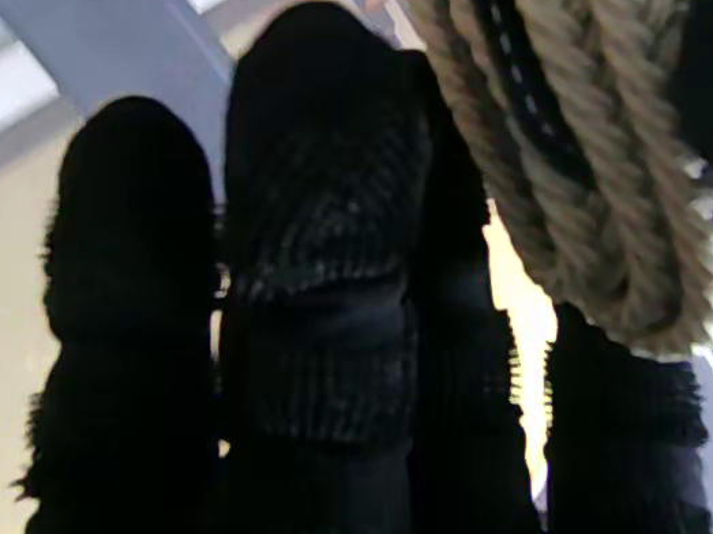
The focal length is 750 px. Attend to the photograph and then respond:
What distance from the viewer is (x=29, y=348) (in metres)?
0.340

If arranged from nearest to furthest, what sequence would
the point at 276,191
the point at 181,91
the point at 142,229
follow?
1. the point at 276,191
2. the point at 142,229
3. the point at 181,91

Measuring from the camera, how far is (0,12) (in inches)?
13.89

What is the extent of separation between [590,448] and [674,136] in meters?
0.062

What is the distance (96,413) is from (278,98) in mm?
47

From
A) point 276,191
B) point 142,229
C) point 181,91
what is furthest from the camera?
point 181,91

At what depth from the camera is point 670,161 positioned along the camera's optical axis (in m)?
0.078

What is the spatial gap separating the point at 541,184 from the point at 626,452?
0.054m

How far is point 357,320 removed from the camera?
76mm

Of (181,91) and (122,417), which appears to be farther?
(181,91)

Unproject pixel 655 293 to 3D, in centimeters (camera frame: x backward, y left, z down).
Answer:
(-8.8, -3.6, 0.3)

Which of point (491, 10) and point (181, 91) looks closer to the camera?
point (491, 10)

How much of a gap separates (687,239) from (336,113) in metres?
0.042

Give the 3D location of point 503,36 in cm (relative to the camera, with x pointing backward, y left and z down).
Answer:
(-8.5, -1.7, -2.7)

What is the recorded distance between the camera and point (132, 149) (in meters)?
0.091

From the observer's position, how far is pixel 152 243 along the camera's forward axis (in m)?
0.092

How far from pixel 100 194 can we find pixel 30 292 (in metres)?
0.278

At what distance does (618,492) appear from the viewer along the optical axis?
11.7cm

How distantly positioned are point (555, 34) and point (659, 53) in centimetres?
1.1

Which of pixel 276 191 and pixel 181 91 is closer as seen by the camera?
pixel 276 191

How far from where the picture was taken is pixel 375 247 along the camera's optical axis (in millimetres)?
74

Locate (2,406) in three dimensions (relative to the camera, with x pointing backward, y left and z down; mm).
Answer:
(-333, 148, 59)

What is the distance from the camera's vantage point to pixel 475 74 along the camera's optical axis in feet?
0.299
